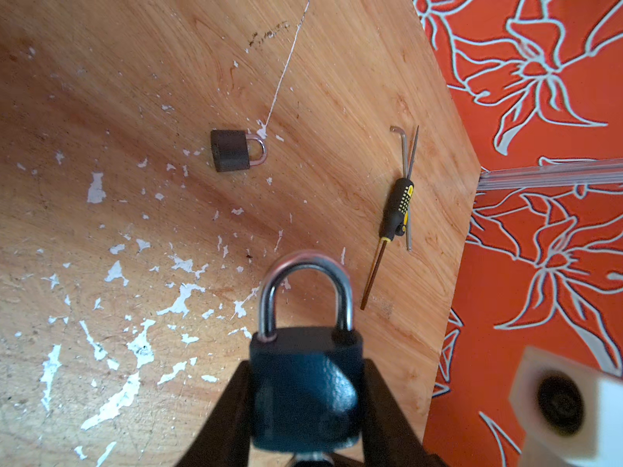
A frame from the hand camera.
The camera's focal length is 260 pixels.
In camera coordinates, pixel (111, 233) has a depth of 17.6 cm.
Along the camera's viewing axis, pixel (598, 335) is 48.9 cm out.
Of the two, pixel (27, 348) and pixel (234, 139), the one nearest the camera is pixel (27, 348).
